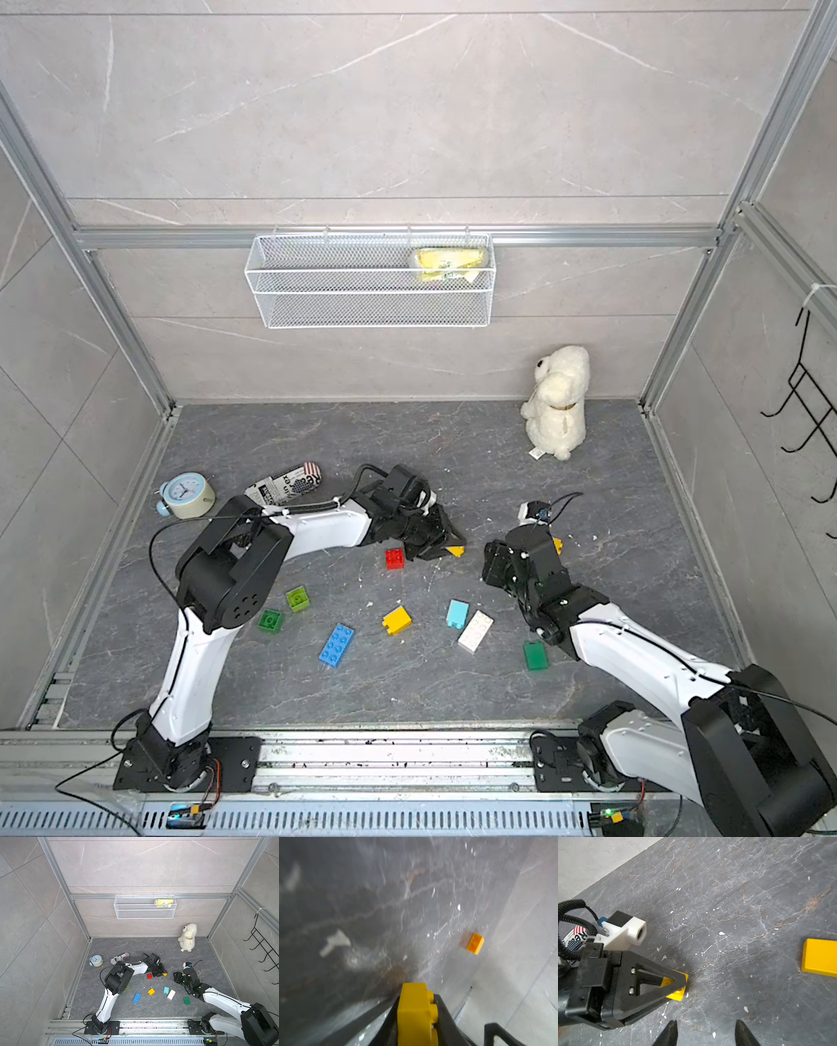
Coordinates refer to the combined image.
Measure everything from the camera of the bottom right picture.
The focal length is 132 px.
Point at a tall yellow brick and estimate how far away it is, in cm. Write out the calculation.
Position in the image: (831, 957)
Opposite edges: (830, 976), (833, 941)
Apparent size = sqrt((833 - 830)^2 + (976 - 941)^2) = 35 px
Physical size: about 3.4 cm
Distance from the camera = focal length * physical size / apparent size = 132 * 3.4 / 35 = 12.8 cm
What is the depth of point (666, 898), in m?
0.288
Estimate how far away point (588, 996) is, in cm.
10.9
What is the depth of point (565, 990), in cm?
12.3
